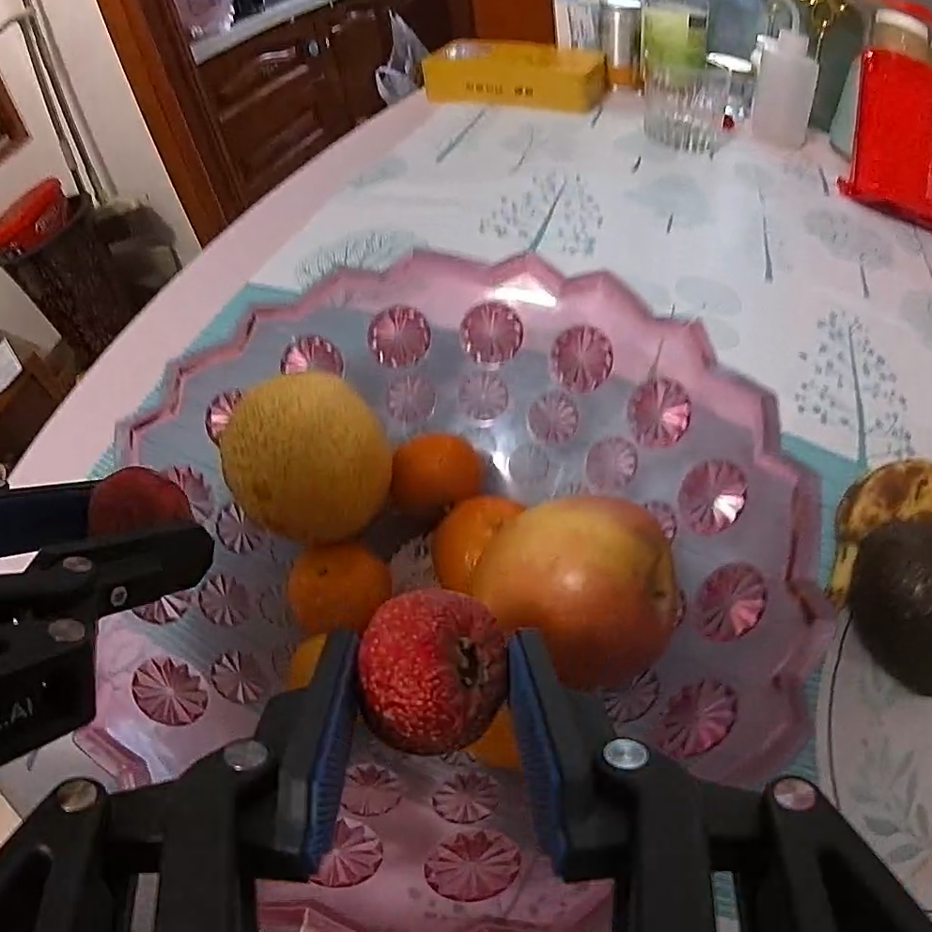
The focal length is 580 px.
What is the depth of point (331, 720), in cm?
9.1
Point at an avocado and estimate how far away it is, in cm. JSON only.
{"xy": [910, 611], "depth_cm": 16.4}
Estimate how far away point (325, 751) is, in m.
0.083
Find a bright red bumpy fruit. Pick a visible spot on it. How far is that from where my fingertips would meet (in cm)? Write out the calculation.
Where the fingertips would meet: at (437, 654), depth ≈ 12.9 cm
Bright red bumpy fruit: at (430, 666), depth ≈ 10.4 cm
Ahead = object depth - fingertip depth = 10.4 - 12.9 = -2.5 cm
Right of the fingertips ≈ -0.1 cm
Down from the fingertips ≈ -0.5 cm
Total distance = sqrt(ahead^2 + right^2 + down^2) = sqrt((-2.5)^2 + (-0.1)^2 + (-0.5)^2) = 2.6 cm
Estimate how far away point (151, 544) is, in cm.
13.3
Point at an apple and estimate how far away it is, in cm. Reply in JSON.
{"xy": [575, 590], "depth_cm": 15.7}
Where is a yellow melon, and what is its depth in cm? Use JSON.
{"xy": [302, 455], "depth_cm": 18.6}
